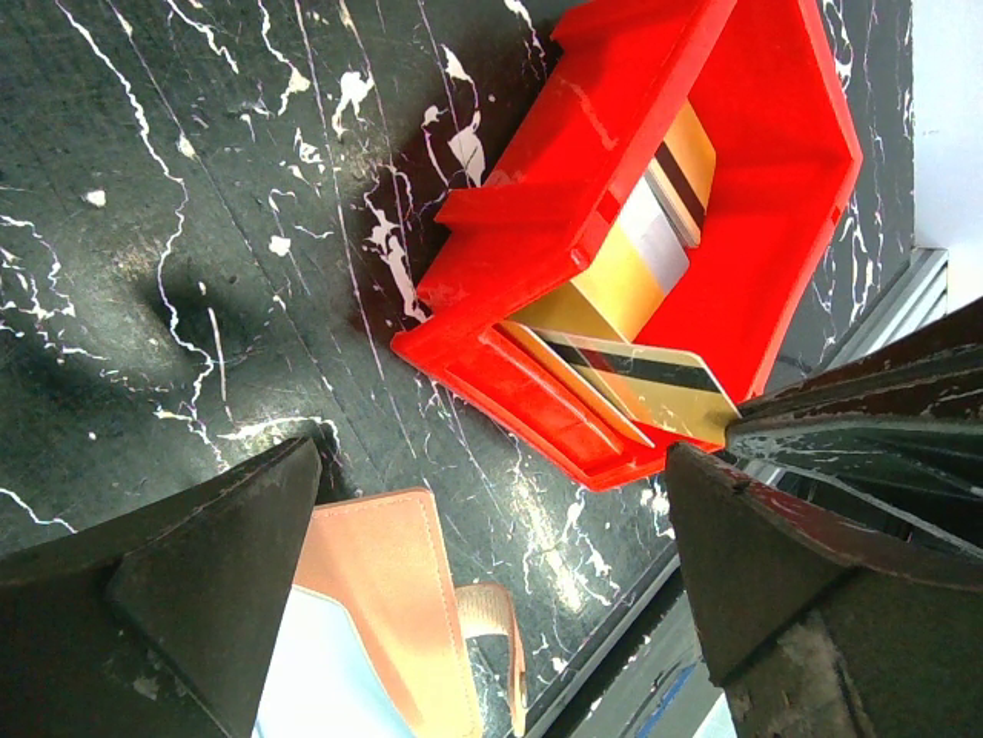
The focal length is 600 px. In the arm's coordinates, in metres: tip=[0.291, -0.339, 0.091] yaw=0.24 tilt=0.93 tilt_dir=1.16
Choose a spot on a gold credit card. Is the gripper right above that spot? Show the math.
Gold credit card: pixel (664, 388)
Going straight down, the gripper lands at: (345, 398)
Error right in the image ≈ 0.060 m
Error up in the image ≈ 0.011 m
Image right, in the arm's axes = (cos(yaw), sin(yaw)) = (cos(0.24), sin(0.24)) = (0.971, 0.238)
Image up, in the arm's axes = (-sin(yaw), cos(yaw)) = (-0.238, 0.971)
Move = error right × image right + error up × image up = 0.060 × (0.971, 0.238) + 0.011 × (-0.238, 0.971) = (0.056, 0.025) m
Target = tip + move = (0.291, -0.339) + (0.056, 0.025) = (0.347, -0.314) m
Distance to move = √(0.056² + 0.025²) = 0.061 m
Lined up (within 0.02 m)? 0.061 ≥ 0.02, so no
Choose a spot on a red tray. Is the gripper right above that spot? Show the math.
Red tray: pixel (748, 60)
Going straight down, the gripper lands at: (345, 398)
Error right in the image ≈ 0.145 m
Error up in the image ≈ 0.127 m
Image right, in the arm's axes = (cos(yaw), sin(yaw)) = (cos(0.24), sin(0.24)) = (0.971, 0.238)
Image up, in the arm's axes = (-sin(yaw), cos(yaw)) = (-0.238, 0.971)
Move = error right × image right + error up × image up = 0.145 × (0.971, 0.238) + 0.127 × (-0.238, 0.971) = (0.111, 0.158) m
Target = tip + move = (0.291, -0.339) + (0.111, 0.158) = (0.402, -0.181) m
Distance to move = √(0.111² + 0.158²) = 0.193 m
Lined up (within 0.02 m)? 0.193 ≥ 0.02, so no
